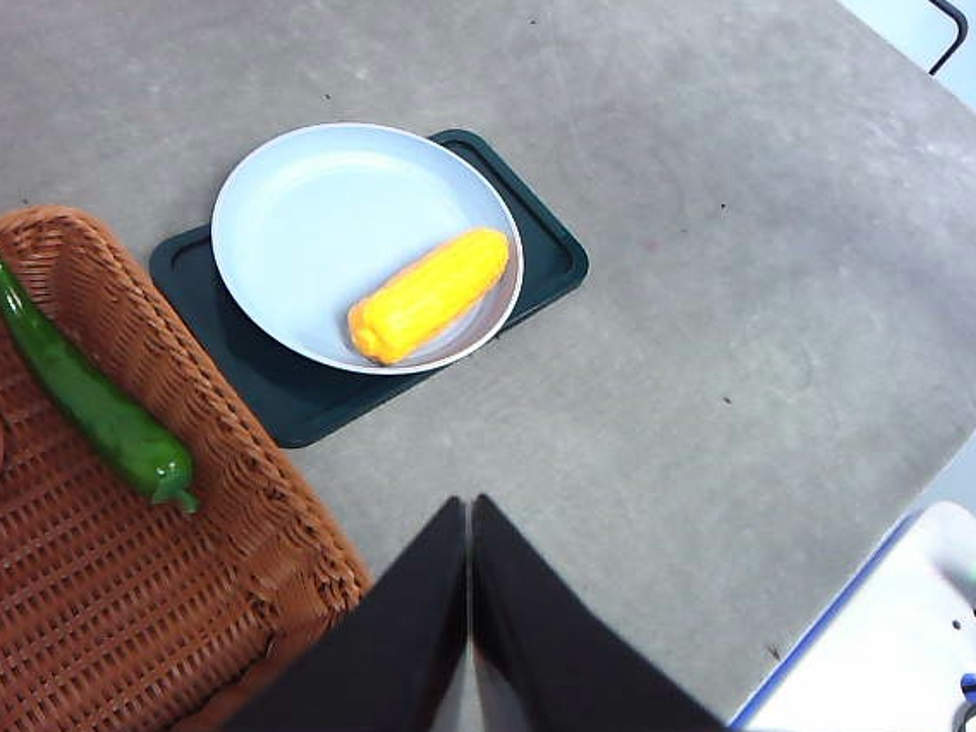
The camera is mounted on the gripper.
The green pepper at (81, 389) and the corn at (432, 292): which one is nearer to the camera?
the green pepper
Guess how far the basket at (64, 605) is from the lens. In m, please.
~0.371 metres
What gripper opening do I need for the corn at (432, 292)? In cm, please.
~4.7 centimetres
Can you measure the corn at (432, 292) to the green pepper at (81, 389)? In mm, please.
~209 millimetres
